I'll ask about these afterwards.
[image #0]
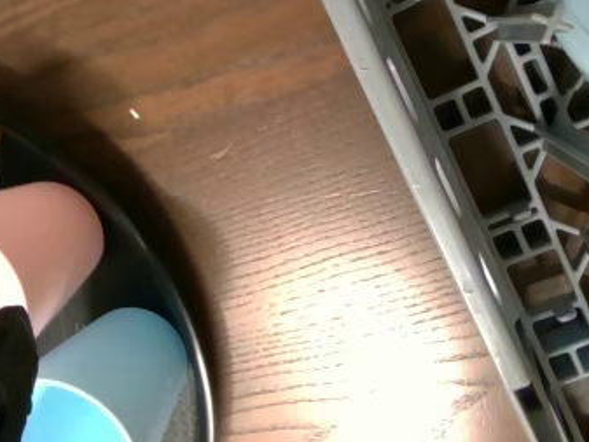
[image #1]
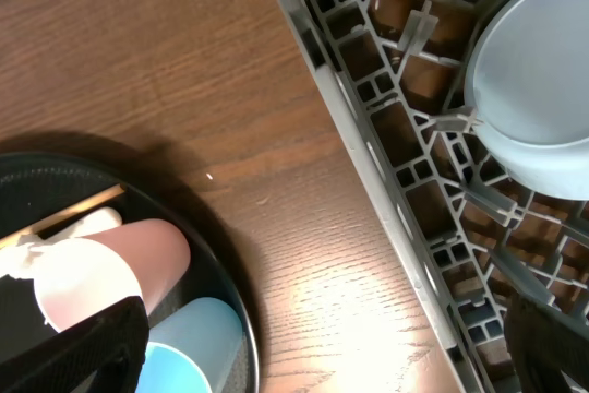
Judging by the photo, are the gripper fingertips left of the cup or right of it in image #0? Right.
